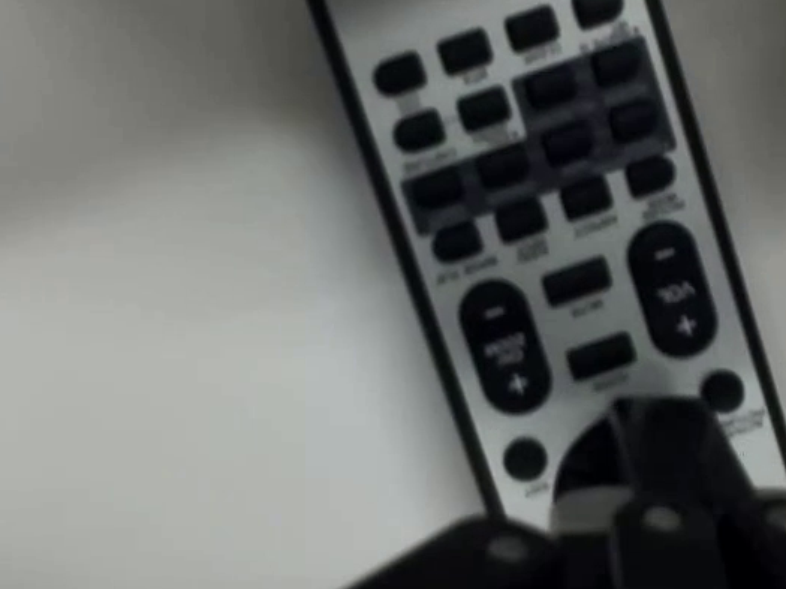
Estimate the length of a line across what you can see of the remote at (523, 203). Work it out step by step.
Physical span: about 4.9 cm
Edge pixels: (393, 242), (702, 151)
Span in pixels = sqrt((702 - 393)^2 + (242 - 151)^2) = 322 px
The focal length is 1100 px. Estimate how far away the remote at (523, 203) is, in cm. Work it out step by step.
Distance from the camera = focal length * physical span / span in pixels = 1100 * 4.9 / 322 = 16.7 cm
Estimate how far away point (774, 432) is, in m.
0.176
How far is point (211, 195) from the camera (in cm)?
17.9
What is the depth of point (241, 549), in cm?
18.9
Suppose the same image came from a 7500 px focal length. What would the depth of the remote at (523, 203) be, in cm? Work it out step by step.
Distance from the camera = focal length * physical span / span in pixels = 7500 * 4.9 / 322 = 114.1 cm
